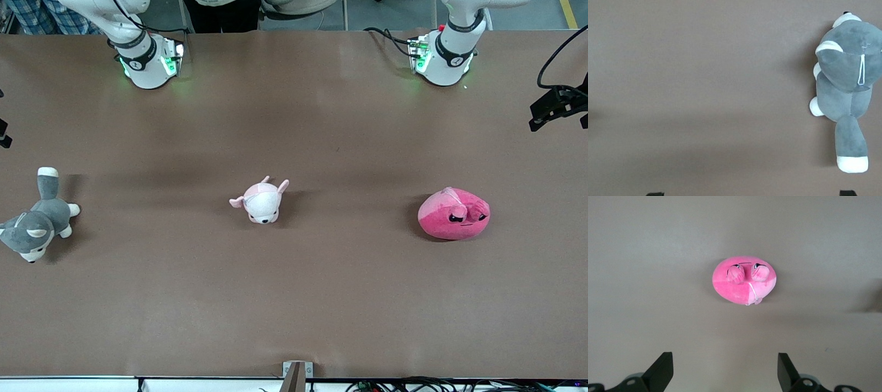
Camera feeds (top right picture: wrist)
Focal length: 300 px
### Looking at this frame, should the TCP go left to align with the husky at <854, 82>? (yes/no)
No.

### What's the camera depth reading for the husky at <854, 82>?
47 centimeters.

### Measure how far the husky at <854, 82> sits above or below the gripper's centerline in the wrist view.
Up: 3 centimeters.

